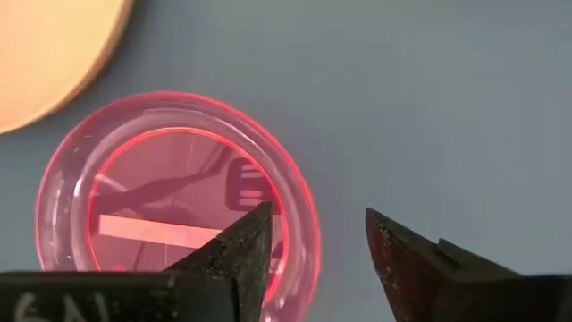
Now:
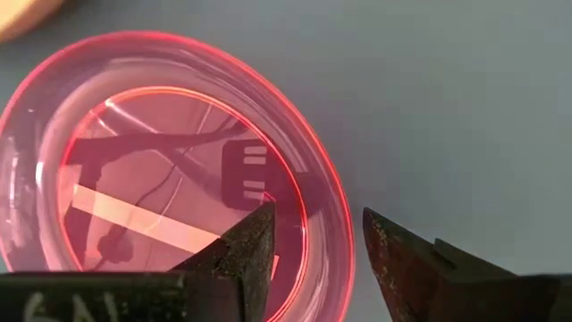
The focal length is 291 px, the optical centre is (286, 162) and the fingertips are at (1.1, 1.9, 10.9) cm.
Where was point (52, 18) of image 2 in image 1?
[83, 92]
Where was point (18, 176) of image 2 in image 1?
[60, 204]
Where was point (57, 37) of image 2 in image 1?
[89, 104]
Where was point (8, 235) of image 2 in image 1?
[51, 256]
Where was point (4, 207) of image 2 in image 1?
[49, 231]
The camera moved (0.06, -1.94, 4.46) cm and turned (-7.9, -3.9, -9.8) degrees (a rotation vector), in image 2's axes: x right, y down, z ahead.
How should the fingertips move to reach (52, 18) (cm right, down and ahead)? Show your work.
In image 1: (83, 92)
Lens distortion: small
With the camera's turn undone = (83, 92) rotated by (7.9, 3.9, 9.8) degrees = (120, 19)
Shift in x = 120 - 52 = 68 px
Pixels from centre = 120 - 286 = -166 px
Depth = (focal length * move right - pixels from centre * move ahead) / shift = (291 * 0.06 - (-166) * 4.46) / 68 = (17.46 - (-740.36)) / 68 = 757.82 / 68 = 11.1 cm
Right of the camera: about -9.1 cm
Down from the camera: about -5.6 cm
From the fingertips = (right, down, depth) - fingertips = (-9.1, -5.6, 11.1) - (1.1, 1.9, 10.9) = (-10.2, -7.5, 0.2) cm
If I closed now, would that point be between the fingertips? no
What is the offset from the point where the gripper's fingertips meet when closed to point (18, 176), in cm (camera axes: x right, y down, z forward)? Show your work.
In image 1: (60, 204)
Lens distortion: small
With the camera's turn undone = (60, 204) rotated by (7.9, 3.9, 9.8) degrees = (90, 127)
Shift in x = 90 - 18 = 72 px
Pixels from centre = 90 - 286 = -196 px
Depth = (focal length * move right - pixels from centre * move ahead) / shift = (291 * 0.06 - (-196) * 4.46) / 72 = (17.46 - (-874.16)) / 72 = 891.62 / 72 = 12.4 cm
Right of the camera: about -11.6 cm
Down from the camera: about 0.6 cm
From the fingertips = (right, down, depth) - fingertips = (-11.6, 0.6, 12.4) - (1.1, 1.9, 10.9) = (-12.7, -1.3, 1.5) cm
If I closed now, would that point be between the fingertips? no
